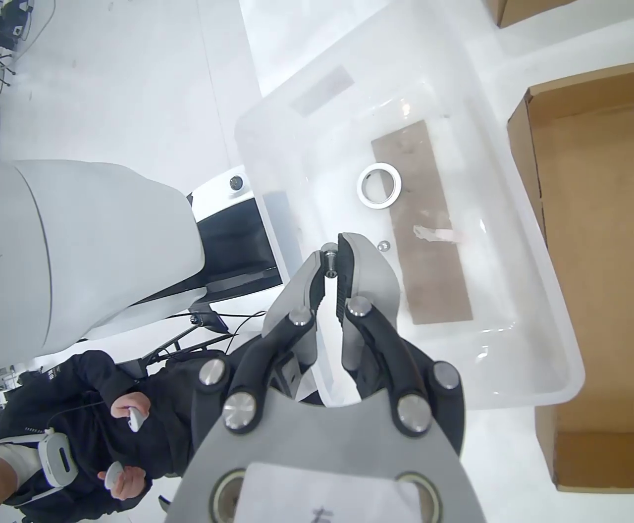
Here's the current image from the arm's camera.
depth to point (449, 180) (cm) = 24.2
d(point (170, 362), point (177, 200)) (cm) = 79.7
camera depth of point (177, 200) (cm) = 36.1
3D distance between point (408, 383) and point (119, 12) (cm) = 290.9
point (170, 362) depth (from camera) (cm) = 85.9
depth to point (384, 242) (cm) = 27.4
